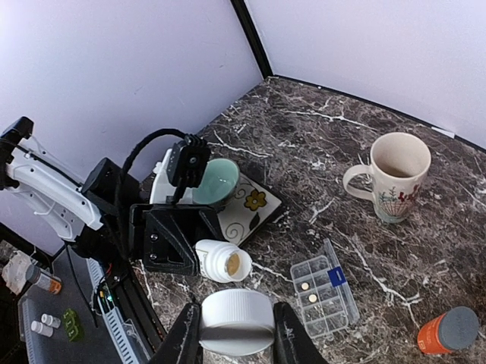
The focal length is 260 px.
Rebuilding this photo as paper cutout layers, should the white bottle at (x=225, y=263) be placed in front of the white cap at (x=237, y=327)? Answer: No.
Suppose the lens is sharp at the distance of the white bottle at (x=225, y=263). Is the white cap at (x=237, y=327) blurry from being behind the focus or in front of the focus? Answer: In front of the focus.
